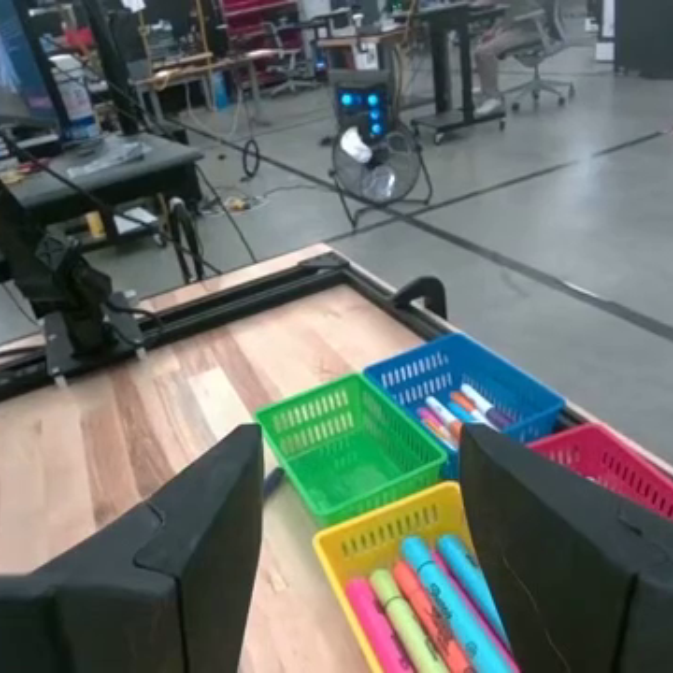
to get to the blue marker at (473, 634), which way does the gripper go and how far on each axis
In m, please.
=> Right 0.09 m; down 0.23 m; forward 0.18 m.
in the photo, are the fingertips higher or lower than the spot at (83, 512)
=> Higher.
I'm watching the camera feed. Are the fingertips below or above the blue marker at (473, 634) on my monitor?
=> Above.
